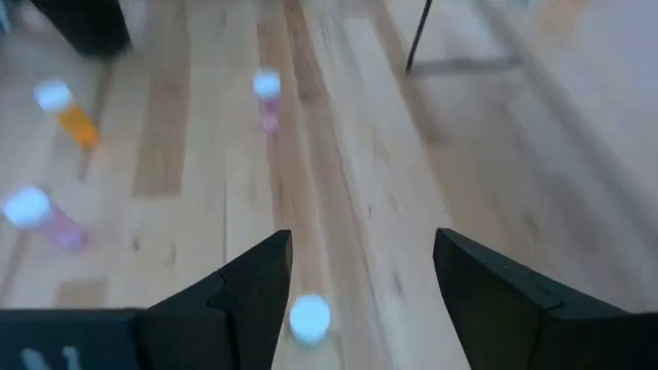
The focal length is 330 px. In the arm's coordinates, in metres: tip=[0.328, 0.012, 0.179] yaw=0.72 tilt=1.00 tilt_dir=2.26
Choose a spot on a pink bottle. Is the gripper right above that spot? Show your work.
Pink bottle: pixel (35, 215)
Where the gripper would land: (333, 355)
Gap right in the image ~ -0.221 m
Gap up in the image ~ 0.076 m
Image right, in the arm's axes = (cos(yaw), sin(yaw)) = (cos(0.72), sin(0.72)) = (0.752, 0.659)
Image up, in the arm's axes = (-sin(yaw), cos(yaw)) = (-0.659, 0.752)
Move = gap right * image right + gap up * image up = -0.221 * (0.752, 0.659) + 0.076 * (-0.659, 0.752) = (-0.216, -0.088) m
Goal = tip + move = (0.328, 0.012) + (-0.216, -0.088) = (0.112, -0.076) m
Length of the move = sqrt((-0.216)**2 + (-0.088)**2) = 0.233 m
Lined up (within 0.02 m)? 0.233 >= 0.02, so no
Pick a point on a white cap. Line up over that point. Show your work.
White cap: pixel (309, 312)
Where the gripper would land: (333, 355)
Gap right in the image ~ -0.019 m
Gap up in the image ~ 0.014 m
Image right, in the arm's axes = (cos(yaw), sin(yaw)) = (cos(0.72), sin(0.72)) = (0.752, 0.659)
Image up, in the arm's axes = (-sin(yaw), cos(yaw)) = (-0.659, 0.752)
Move = gap right * image right + gap up * image up = -0.019 * (0.752, 0.659) + 0.014 * (-0.659, 0.752) = (-0.024, -0.002) m
Goal = tip + move = (0.328, 0.012) + (-0.024, -0.002) = (0.304, 0.010) m
Length of the move = sqrt((-0.024)**2 + (-0.002)**2) = 0.024 m
Lined up to begin with (within 0.02 m)? 0.024 >= 0.02, so no
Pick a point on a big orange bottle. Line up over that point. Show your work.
Big orange bottle: pixel (53, 96)
Where the gripper would land: (333, 355)
Gap right in the image ~ -0.260 m
Gap up in the image ~ 0.195 m
Image right, in the arm's axes = (cos(yaw), sin(yaw)) = (cos(0.72), sin(0.72)) = (0.752, 0.659)
Image up, in the arm's axes = (-sin(yaw), cos(yaw)) = (-0.659, 0.752)
Move = gap right * image right + gap up * image up = -0.260 * (0.752, 0.659) + 0.195 * (-0.659, 0.752) = (-0.324, -0.025) m
Goal = tip + move = (0.328, 0.012) + (-0.324, -0.025) = (0.004, -0.013) m
Length of the move = sqrt((-0.324)**2 + (-0.025)**2) = 0.325 m
Lined up to begin with (within 0.02 m)? 0.325 >= 0.02, so no
